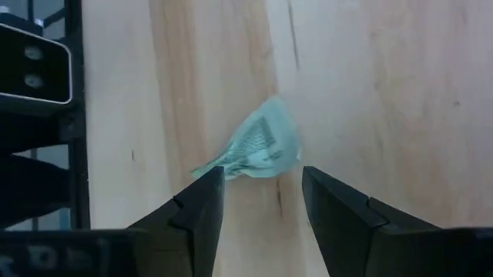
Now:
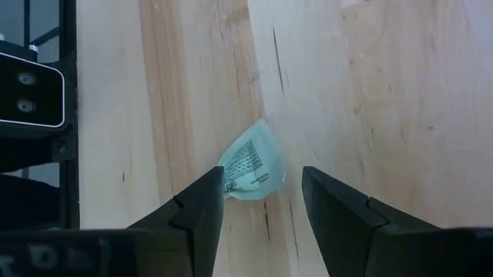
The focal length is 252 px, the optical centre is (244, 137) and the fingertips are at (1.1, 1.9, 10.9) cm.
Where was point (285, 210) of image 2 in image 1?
[298, 187]
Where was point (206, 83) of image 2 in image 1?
[217, 59]
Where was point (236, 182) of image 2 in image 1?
[248, 159]
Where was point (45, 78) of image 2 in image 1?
[51, 54]
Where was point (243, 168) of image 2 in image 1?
[256, 145]
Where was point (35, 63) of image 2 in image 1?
[40, 37]
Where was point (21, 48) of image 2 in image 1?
[25, 22]
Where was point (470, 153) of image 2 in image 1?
out of view
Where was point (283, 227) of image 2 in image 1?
[296, 205]
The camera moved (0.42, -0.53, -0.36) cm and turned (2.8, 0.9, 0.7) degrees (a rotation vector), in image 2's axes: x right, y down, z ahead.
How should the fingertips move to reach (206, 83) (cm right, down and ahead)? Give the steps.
Match in image 1: (217, 59)
Lens distortion: small, but the point shifts too little to triangulate reliably
Estimated depth ≈ 14.2 cm
Right of the camera = (x - centre x) · depth / focal length = (206 - 244) · 14.2 / 252 = -2.1 cm
Down from the camera = (y - centre y) · depth / focal length = (83 - 137) · 14.2 / 252 = -3.0 cm
Offset = (right, down, depth) - fingertips = (-2.1, -3.0, 14.2) - (1.1, 1.9, 10.9) = (-3.2, -4.9, 3.3) cm
If I closed now, would that point be between the fingertips? no
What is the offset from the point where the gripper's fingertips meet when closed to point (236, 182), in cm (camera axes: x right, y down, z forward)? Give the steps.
Match in image 1: (248, 159)
Lens distortion: small
Without the rotation = (248, 159) rotated by (-2.8, -0.9, -0.7) degrees = (244, 171)
Shift in y = 171 - 182 = -11 px
Pixels from centre = 171 - 137 = 34 px
Depth = (focal length · move down - pixels from centre · move ahead) / shift = (252 · (-0.53) - 34 · (-0.36)) / (-11) = (-133.56 - (-12.24)) / (-11) = -121.32 / (-11) = 11.0 cm
Right of the camera = (x - centre x) · depth / focal length = (236 - 244) · 11.0 / 252 = -0.3 cm
Down from the camera = (y - centre y) · depth / focal length = (182 - 137) · 11.0 / 252 = 2.0 cm
Offset = (right, down, depth) - fingertips = (-0.3, 2.0, 11.0) - (1.1, 1.9, 10.9) = (-1.4, 0.1, 0.1) cm
If I closed now, would that point be between the fingertips? yes
